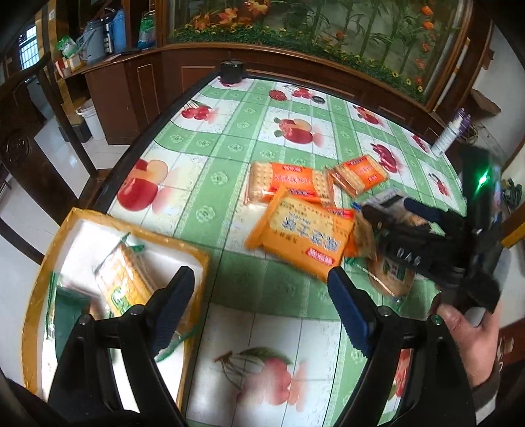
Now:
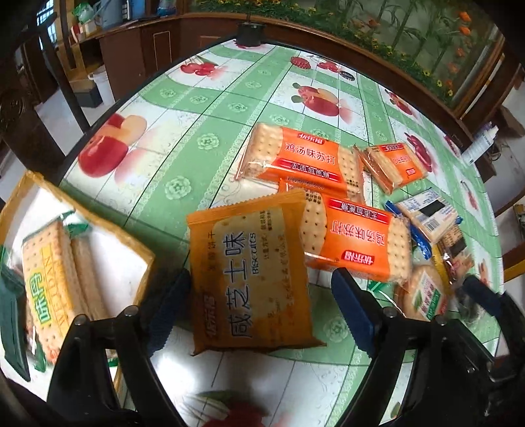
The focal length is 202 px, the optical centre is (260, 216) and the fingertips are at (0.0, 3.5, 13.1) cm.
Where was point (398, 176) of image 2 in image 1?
[361, 184]
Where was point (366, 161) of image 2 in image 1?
[334, 177]
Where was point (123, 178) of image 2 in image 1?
[160, 210]
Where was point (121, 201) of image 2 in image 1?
[163, 227]
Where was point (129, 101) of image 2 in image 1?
[148, 148]
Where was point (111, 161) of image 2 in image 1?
[146, 197]
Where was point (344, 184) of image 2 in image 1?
[318, 198]
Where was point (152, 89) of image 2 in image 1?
[163, 136]
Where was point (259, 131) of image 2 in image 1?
[256, 168]
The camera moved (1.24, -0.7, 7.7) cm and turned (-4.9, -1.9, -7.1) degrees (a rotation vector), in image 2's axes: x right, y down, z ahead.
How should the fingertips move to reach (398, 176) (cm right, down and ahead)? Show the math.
Match in image 1: (361, 184)
Lens distortion: too large to triangulate
Estimated depth ~ 17.8 cm
Right of the camera ~ 15.0 cm
Down from the camera ~ -4.3 cm
From the fingertips = (right, down, depth) - fingertips = (15.0, -4.3, 17.8) - (0.0, 3.5, 13.1) = (15.0, -7.8, 4.7) cm
If I closed now, would that point be between the fingertips? no
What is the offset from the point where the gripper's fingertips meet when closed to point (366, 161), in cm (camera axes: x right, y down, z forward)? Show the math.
Match in image 1: (334, 177)
Lens distortion: too large to triangulate
Estimated depth ~ 19.0 cm
Right of the camera ~ 11.4 cm
Down from the camera ~ -5.9 cm
From the fingertips = (right, down, depth) - fingertips = (11.4, -5.9, 19.0) - (0.0, 3.5, 13.1) = (11.4, -9.4, 5.9) cm
If I closed now, would that point be between the fingertips? no
